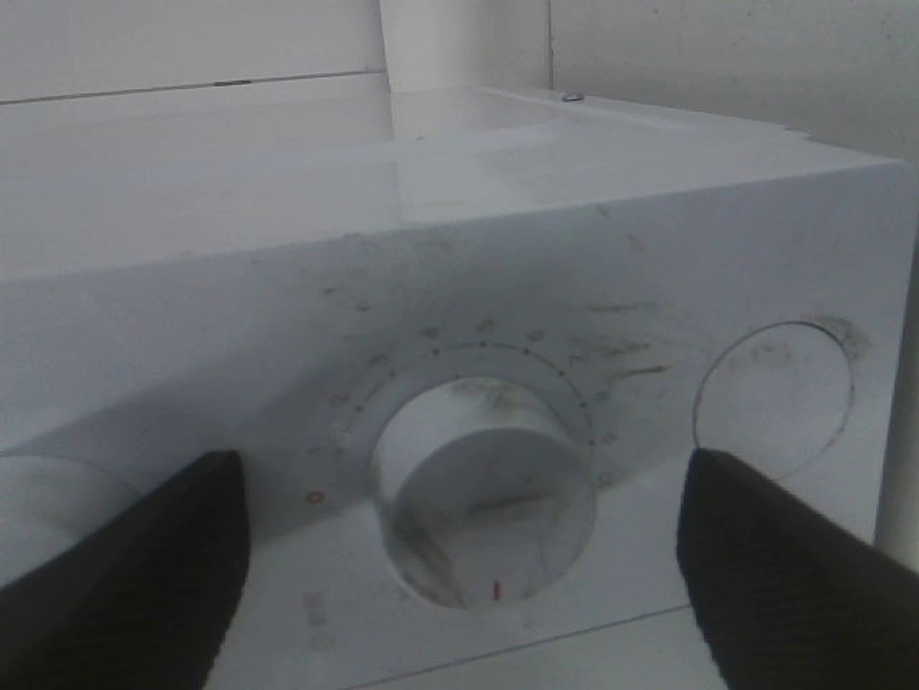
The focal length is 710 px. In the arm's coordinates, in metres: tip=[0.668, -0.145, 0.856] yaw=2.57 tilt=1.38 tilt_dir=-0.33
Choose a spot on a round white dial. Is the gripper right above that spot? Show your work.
Round white dial: at (484, 482)
Going straight down, the gripper lands at: (459, 503)
Error right in the picture ≈ 0.002 m
Error up in the picture ≈ 0.006 m
Picture right, in the arm's axes = (cos(yaw), sin(yaw)) = (cos(2.57), sin(2.57)) = (-0.841, 0.541)
Picture up, in the arm's axes = (-sin(yaw), cos(yaw)) = (-0.541, -0.841)
Move = error right · picture right + error up · picture up = 0.002 · (-0.841, 0.541) + 0.006 · (-0.541, -0.841) = (-0.005, -0.004) m
Target = tip + move = (0.668, -0.145) + (-0.005, -0.004) = (0.663, -0.149) m
Length of the move = √((-0.005)² + (-0.004)²) = 0.006 m
Lined up (within 0.02 m)? 0.006 < 0.02, so yes
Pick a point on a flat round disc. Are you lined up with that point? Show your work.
Flat round disc: at (774, 397)
Going straight down, the gripper lands at: (459, 503)
Error right in the picture ≈ -0.014 m (measured in the arm's xy plane; from this camera angle, the point appears right of the landing spot)
Error up in the picture ≈ 0.001 m
Picture right, in the arm's axes = (cos(yaw), sin(yaw)) = (cos(2.57), sin(2.57)) = (-0.841, 0.541)
Picture up, in the arm's axes = (-sin(yaw), cos(yaw)) = (-0.541, -0.841)
Move = error right · picture right + error up · picture up = -0.014 · (-0.841, 0.541) + 0.001 · (-0.541, -0.841) = (0.011, -0.008) m
Target = tip + move = (0.668, -0.145) + (0.011, -0.008) = (0.679, -0.153) m
Length of the move = √(0.011² + (-0.008)²) = 0.014 m
Lined up (within 0.02 m)? 0.014 < 0.02, so yes
